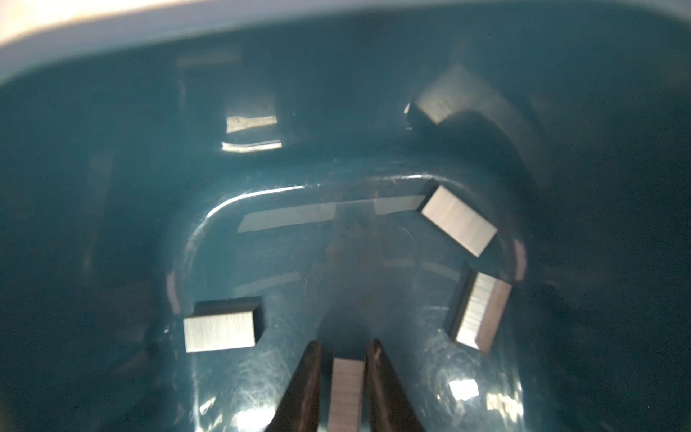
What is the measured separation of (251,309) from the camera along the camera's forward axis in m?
0.09

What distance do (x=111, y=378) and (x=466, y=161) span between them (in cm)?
13.5

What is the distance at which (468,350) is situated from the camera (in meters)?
0.09

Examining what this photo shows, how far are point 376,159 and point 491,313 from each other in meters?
0.07

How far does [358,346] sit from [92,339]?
86 millimetres

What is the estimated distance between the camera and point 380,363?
7.7cm

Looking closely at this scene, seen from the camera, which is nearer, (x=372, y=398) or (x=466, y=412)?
(x=372, y=398)

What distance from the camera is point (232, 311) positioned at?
93 mm

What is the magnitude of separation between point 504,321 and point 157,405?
13.1cm

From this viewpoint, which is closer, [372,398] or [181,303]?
[372,398]

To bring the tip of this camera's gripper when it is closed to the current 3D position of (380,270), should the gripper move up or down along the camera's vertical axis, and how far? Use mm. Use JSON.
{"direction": "up", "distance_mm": 31}

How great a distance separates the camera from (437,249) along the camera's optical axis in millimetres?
93

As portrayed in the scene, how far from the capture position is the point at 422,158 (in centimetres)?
8.6

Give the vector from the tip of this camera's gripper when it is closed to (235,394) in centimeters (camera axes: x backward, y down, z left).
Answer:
(0.0, 1.4, 4.1)

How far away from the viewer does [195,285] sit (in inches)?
3.76

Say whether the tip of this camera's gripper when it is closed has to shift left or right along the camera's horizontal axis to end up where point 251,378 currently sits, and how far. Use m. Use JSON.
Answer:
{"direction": "left", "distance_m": 0.035}

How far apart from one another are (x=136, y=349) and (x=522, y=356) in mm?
138

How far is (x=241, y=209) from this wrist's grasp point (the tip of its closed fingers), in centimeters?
6.6

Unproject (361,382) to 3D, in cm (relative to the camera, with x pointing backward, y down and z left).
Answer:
(-9.2, 5.9, -0.7)

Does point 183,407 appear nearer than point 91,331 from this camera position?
No

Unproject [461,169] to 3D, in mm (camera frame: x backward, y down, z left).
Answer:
(-87, -16, -42)

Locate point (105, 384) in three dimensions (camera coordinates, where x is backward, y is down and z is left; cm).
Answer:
(-7.7, 5.0, 7.6)

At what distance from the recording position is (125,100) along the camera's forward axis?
0.04 m

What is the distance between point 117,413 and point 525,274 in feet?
0.48

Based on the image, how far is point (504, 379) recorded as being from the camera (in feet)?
0.30
